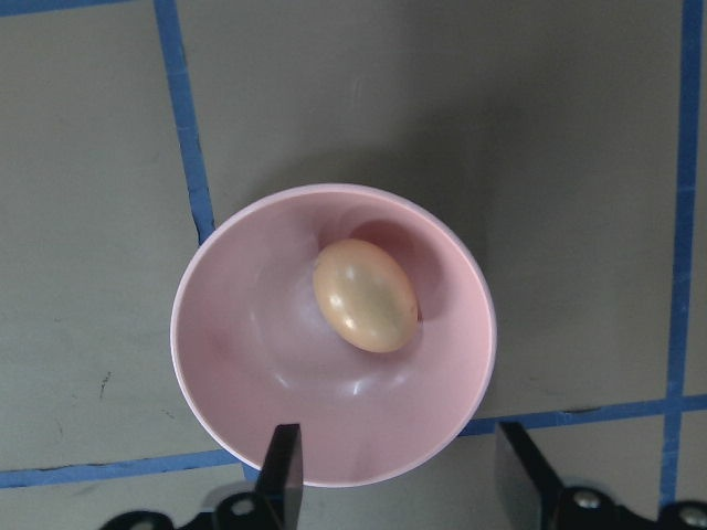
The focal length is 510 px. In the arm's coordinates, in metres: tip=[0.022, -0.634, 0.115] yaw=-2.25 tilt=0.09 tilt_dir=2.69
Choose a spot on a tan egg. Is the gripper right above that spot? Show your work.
Tan egg: at (365, 296)
Spot straight below the gripper: (380, 356)
Error right in the picture ≈ -0.007 m
Error up in the picture ≈ 0.030 m
Picture right, in the arm's axes = (cos(yaw), sin(yaw)) = (cos(-2.25), sin(-2.25)) = (-0.628, -0.778)
Picture up, in the arm's axes = (-sin(yaw), cos(yaw)) = (0.778, -0.628)
Move = error right * picture right + error up * picture up = -0.007 * (-0.628, -0.778) + 0.030 * (0.778, -0.628) = (0.028, -0.013) m
New position = tip + move = (0.022, -0.634) + (0.028, -0.013) = (0.050, -0.647) m
Length of the move = sqrt(0.028^2 + (-0.013)^2) = 0.031 m
Lined up (within 0.02 m)? 0.031 >= 0.02, so no
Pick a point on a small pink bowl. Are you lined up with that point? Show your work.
Small pink bowl: at (193, 332)
Spot straight below the gripper: (380, 356)
Error right in the picture ≈ -0.081 m
Error up in the picture ≈ 0.018 m
Picture right, in the arm's axes = (cos(yaw), sin(yaw)) = (cos(-2.25), sin(-2.25)) = (-0.628, -0.778)
Picture up, in the arm's axes = (-sin(yaw), cos(yaw)) = (0.778, -0.628)
Move = error right * picture right + error up * picture up = -0.081 * (-0.628, -0.778) + 0.018 * (0.778, -0.628) = (0.065, 0.052) m
New position = tip + move = (0.022, -0.634) + (0.065, 0.052) = (0.087, -0.582) m
Length of the move = sqrt(0.065^2 + 0.052^2) = 0.083 m
Lined up (within 0.02 m)? 0.083 >= 0.02, so no
